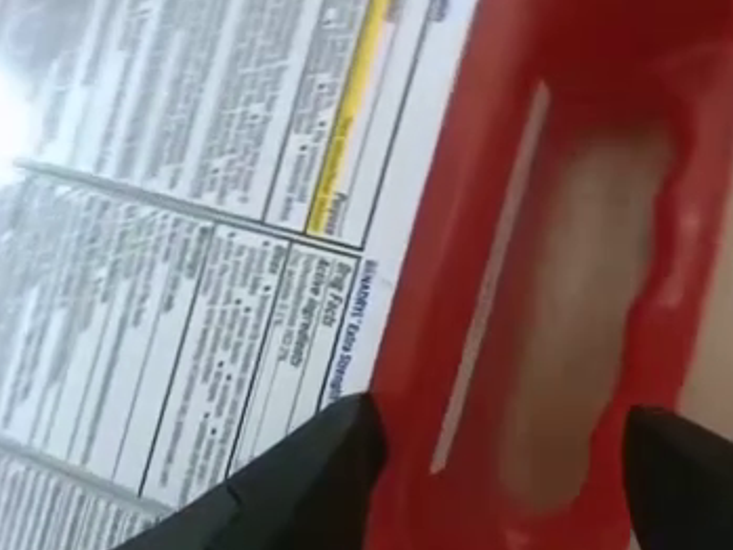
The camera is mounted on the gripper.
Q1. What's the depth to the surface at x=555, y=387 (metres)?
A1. 0.172

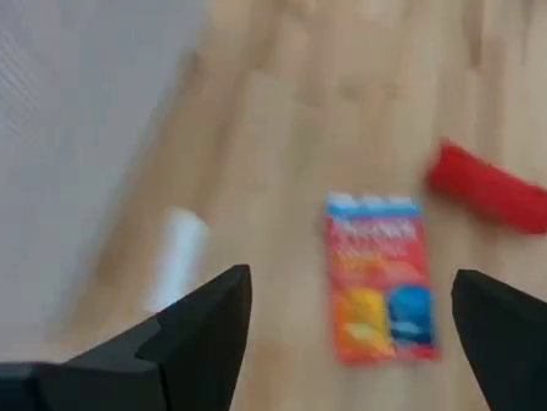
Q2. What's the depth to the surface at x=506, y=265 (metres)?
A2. 0.329

